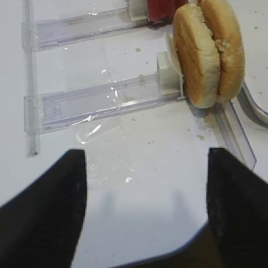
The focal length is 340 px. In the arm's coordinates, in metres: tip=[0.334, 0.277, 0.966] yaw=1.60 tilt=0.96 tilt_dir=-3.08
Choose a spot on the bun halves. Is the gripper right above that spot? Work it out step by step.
Bun halves: pixel (208, 49)
Spot straight below the gripper: (155, 251)
Offset right in the picture ~ 0.044 m
Offset up in the picture ~ 0.121 m
Picture right, in the arm's axes = (cos(yaw), sin(yaw)) = (cos(1.60), sin(1.60)) = (-0.029, 1.000)
Picture up, in the arm's axes = (-sin(yaw), cos(yaw)) = (-1.000, -0.029)
Move = offset right * picture right + offset up * picture up = 0.044 * (-0.029, 1.000) + 0.121 * (-1.000, -0.029) = (-0.122, 0.040) m
New position = tip + move = (0.334, 0.277) + (-0.122, 0.040) = (0.212, 0.317) m
Length of the move = sqrt((-0.122)**2 + 0.040**2) = 0.128 m
Lined up (within 0.02 m)? 0.128 >= 0.02, so no
